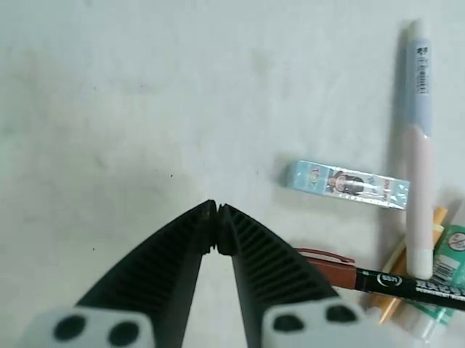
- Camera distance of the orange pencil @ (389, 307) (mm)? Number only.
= 167
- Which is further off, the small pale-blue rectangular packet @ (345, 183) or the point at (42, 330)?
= small pale-blue rectangular packet @ (345, 183)
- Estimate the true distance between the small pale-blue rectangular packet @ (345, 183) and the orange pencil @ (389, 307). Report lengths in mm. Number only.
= 66
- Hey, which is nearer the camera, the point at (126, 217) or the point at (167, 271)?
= point at (167, 271)
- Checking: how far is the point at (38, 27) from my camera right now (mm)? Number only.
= 186
